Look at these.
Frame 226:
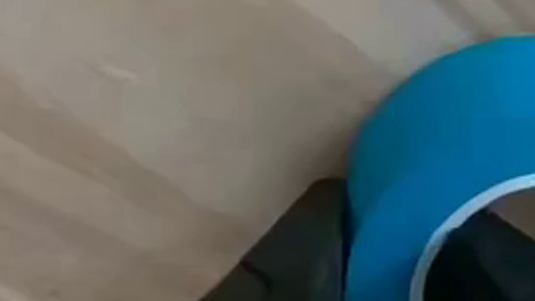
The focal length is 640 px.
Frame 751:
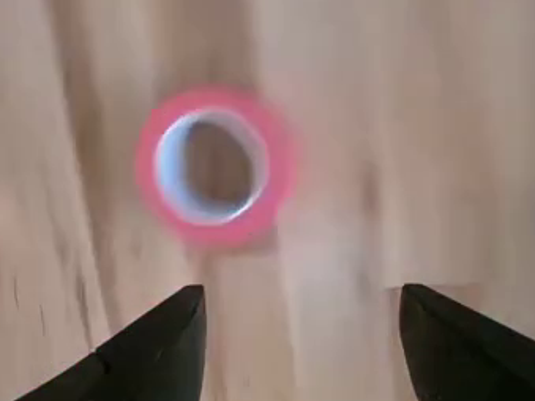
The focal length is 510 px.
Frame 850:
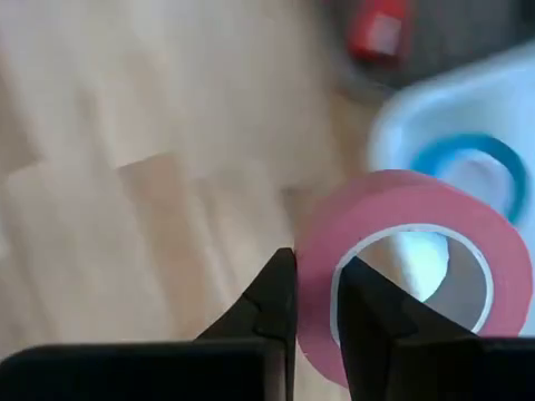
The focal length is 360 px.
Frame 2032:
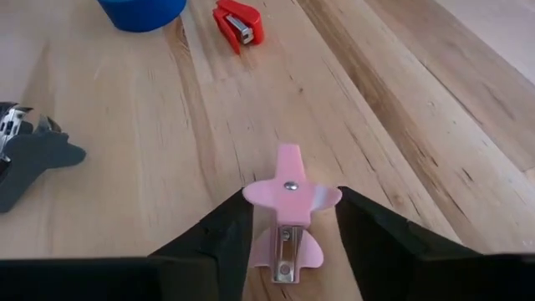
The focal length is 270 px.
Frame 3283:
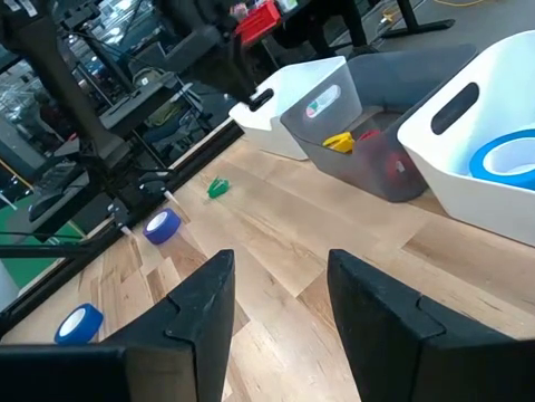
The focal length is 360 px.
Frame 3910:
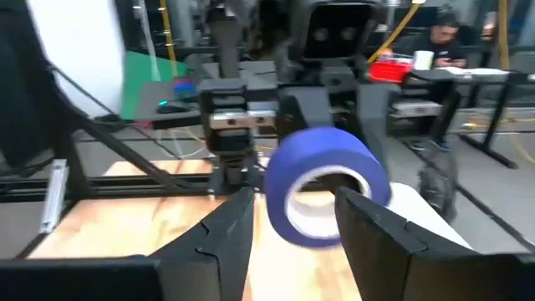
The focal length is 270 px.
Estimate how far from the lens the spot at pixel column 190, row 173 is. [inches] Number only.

29.0

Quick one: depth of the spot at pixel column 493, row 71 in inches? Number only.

91.9

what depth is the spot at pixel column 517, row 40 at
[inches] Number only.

117.7

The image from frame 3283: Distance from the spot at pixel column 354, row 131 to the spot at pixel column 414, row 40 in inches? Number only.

117.9

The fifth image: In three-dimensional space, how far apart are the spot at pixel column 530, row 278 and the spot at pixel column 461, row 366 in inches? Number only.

8.8

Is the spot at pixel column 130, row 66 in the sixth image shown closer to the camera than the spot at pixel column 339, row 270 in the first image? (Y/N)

N

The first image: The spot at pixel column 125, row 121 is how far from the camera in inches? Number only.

4.2

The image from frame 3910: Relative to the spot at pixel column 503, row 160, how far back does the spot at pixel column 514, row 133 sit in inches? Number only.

25.2

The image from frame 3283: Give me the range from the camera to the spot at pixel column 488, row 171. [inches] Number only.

10.7

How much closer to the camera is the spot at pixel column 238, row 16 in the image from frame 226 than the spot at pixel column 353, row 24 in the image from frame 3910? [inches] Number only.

3.1

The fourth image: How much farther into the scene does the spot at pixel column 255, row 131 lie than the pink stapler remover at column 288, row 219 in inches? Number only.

2.8

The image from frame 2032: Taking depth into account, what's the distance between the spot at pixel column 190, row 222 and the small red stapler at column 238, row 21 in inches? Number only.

5.2

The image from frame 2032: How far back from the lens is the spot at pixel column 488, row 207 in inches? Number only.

4.6

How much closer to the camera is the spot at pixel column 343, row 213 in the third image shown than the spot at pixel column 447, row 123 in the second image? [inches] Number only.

4.3

